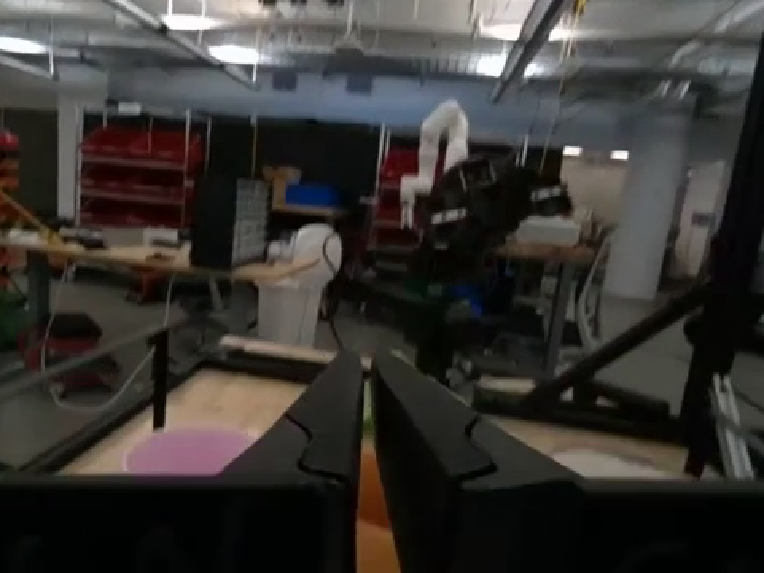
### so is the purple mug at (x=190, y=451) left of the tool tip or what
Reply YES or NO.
YES

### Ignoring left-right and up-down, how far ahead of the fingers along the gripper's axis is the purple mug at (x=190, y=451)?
approx. 0.183 m

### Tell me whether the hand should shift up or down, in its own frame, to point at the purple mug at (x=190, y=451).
down

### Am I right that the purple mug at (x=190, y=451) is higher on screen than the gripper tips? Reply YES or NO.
NO

